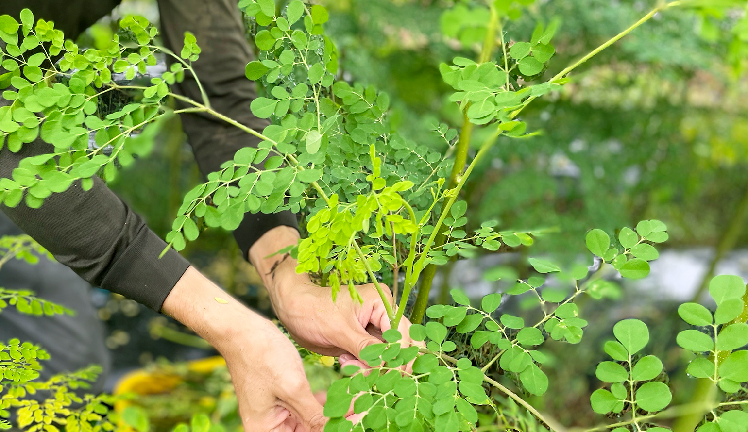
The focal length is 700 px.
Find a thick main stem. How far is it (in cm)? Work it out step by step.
Location: (455, 172)
Opposite edges: (415, 322), (491, 4)
Size in the image = √((491 - 415)² + (322 - 4)²) = 327 px
Physical size ≈ 33.8 cm
Depth = focal length · physical size / size in the image = 700 · 33.8 / 327 = 72.4 cm
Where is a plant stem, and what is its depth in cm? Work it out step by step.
Location: (375, 283)
Opposite edges: (354, 239), (396, 328)
Size in the image = √((396 - 354)² + (328 - 239)²) = 98 px
Physical size ≈ 10.4 cm
Depth = focal length · physical size / size in the image = 700 · 10.4 / 98 = 74.3 cm
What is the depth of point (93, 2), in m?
1.06
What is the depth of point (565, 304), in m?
0.69
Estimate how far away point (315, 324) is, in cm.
83.6
